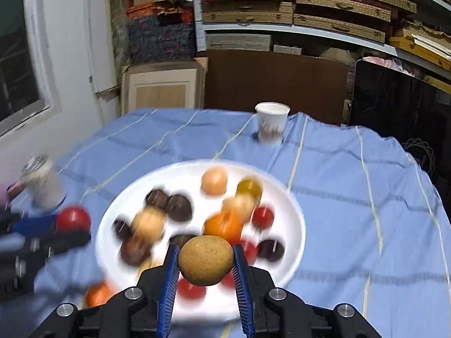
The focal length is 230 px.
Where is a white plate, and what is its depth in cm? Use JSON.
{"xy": [181, 176], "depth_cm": 36.7}
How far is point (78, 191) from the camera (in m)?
0.39
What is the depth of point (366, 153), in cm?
44.4
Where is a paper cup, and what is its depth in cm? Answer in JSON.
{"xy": [272, 114], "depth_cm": 43.6}
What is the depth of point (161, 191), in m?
0.33
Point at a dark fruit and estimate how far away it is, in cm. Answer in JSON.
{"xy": [270, 249], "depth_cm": 23.9}
